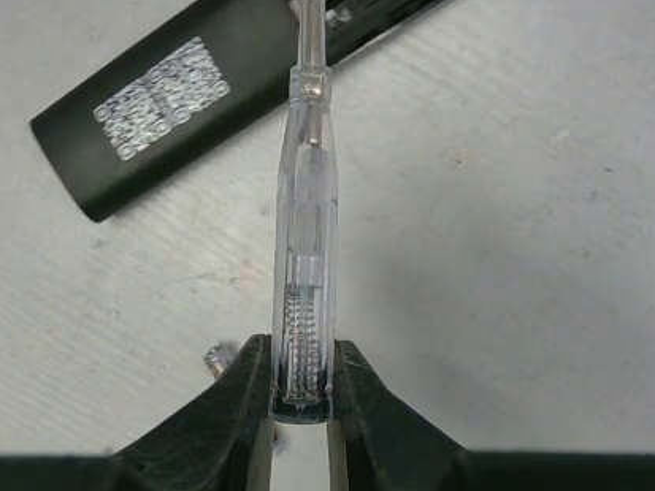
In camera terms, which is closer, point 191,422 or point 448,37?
point 191,422

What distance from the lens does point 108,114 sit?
0.192 metres

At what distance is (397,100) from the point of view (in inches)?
7.70

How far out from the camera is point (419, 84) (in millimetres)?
194

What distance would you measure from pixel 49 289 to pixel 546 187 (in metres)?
0.172

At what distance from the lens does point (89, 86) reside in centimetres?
19.2

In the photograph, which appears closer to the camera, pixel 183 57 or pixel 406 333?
pixel 183 57

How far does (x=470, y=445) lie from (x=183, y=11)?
168 mm

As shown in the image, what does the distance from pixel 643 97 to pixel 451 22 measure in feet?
0.199

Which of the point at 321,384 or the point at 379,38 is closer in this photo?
the point at 321,384

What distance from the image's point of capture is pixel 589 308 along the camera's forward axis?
7.82 inches

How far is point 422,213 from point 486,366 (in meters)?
0.055

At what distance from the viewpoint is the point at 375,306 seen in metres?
0.207

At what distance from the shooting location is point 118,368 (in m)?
0.223

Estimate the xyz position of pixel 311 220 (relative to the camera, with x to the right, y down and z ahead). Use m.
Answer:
(-0.003, -0.005, 0.131)

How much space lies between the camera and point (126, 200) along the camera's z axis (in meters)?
0.200

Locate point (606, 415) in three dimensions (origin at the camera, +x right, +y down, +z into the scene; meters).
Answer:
(0.091, 0.056, 0.203)

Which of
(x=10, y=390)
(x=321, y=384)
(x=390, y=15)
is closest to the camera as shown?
(x=321, y=384)

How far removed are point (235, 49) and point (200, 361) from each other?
4.16 inches

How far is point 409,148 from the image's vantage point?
0.198 metres

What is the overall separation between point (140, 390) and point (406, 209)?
115mm

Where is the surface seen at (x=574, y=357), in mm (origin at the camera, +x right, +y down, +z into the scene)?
(80, 36, 202)

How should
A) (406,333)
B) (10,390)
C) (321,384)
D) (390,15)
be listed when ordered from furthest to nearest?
(10,390) > (406,333) > (390,15) > (321,384)
